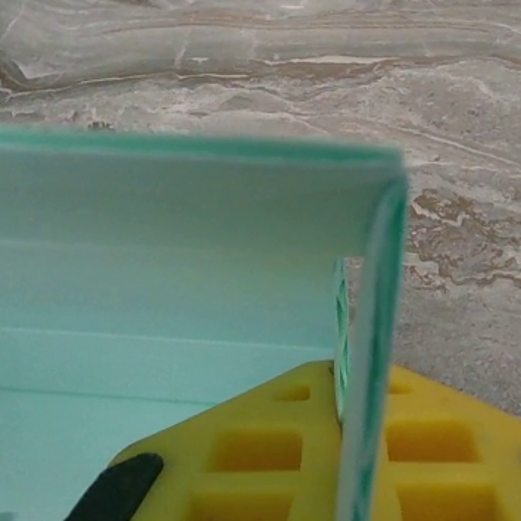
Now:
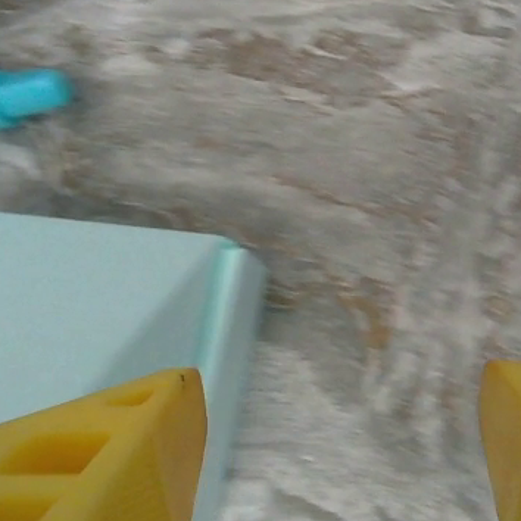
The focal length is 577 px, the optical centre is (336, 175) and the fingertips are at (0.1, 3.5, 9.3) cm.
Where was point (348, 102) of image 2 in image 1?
[467, 277]
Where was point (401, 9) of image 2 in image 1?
[518, 183]
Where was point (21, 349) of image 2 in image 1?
out of view
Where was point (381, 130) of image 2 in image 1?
[516, 319]
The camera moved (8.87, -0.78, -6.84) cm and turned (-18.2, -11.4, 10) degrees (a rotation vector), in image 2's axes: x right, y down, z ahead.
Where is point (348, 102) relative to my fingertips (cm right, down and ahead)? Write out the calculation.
Match in image 1: (467, 277)
Lens distortion: small
Corrected for the turn = (467, 277) rotated by (18.2, 11.4, -10) degrees = (596, 56)
Shift in x = 596 - 348 = 248 px
Pixels from centre = 596 - 336 = 260 px
Depth = (focal length · move right - pixels from centre · move ahead) / shift = (577 · 8.87 - 260 · (-6.84)) / 248 = (5117.99 - (-1778.4)) / 248 = 6896.39 / 248 = 27.8 cm
Right of the camera = (x - centre x) · depth / focal length = (348 - 336) · 27.8 / 577 = 0.6 cm
Down from the camera = (y - centre y) · depth / focal length = (102 - 175) · 27.8 / 577 = -3.5 cm
Offset = (right, down, depth) - fingertips = (0.6, -3.5, 27.8) - (0.1, 3.5, 9.3) = (0.5, -7.0, 18.5) cm
Is that point where the fingertips would close? no
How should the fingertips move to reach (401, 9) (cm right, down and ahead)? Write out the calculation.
Match in image 1: (518, 183)
Lens distortion: small
Corrected for the turn = (518, 183) rotated by (18.2, 11.4, -10) degrees = (652, -63)
Shift in x = 652 - 401 = 251 px
Pixels from centre = 652 - 336 = 316 px
Depth = (focal length · move right - pixels from centre · move ahead) / shift = (577 · 8.87 - 316 · (-6.84)) / 251 = (5117.99 - (-2161.44)) / 251 = 7279.43 / 251 = 29.0 cm
Right of the camera = (x - centre x) · depth / focal length = (401 - 336) · 29.0 / 577 = 3.3 cm
Down from the camera = (y - centre y) · depth / focal length = (9 - 175) · 29.0 / 577 = -8.3 cm
Offset = (right, down, depth) - fingertips = (3.3, -8.3, 29.0) - (0.1, 3.5, 9.3) = (3.2, -11.8, 19.7) cm
Is that point where the fingertips would close? no
